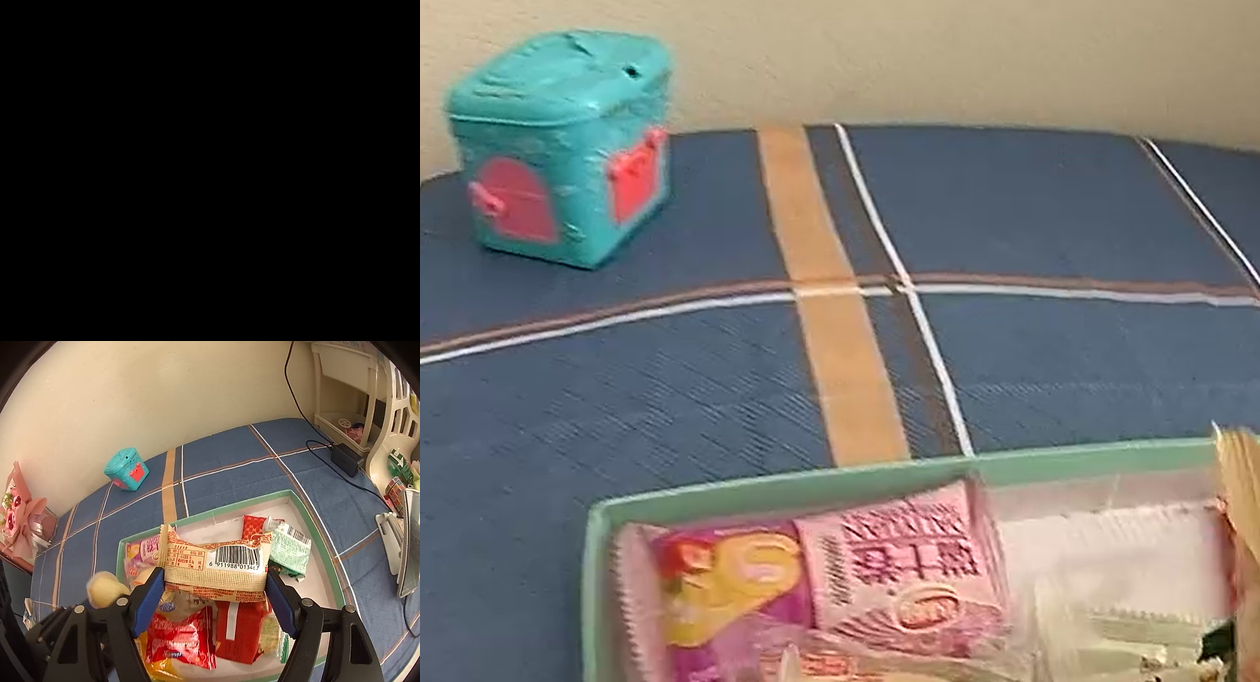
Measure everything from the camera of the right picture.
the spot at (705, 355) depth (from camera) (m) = 0.290
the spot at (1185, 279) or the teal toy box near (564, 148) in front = teal toy box near (564, 148)
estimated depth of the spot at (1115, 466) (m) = 0.245
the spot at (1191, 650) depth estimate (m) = 0.199
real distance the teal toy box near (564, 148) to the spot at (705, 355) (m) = 0.101
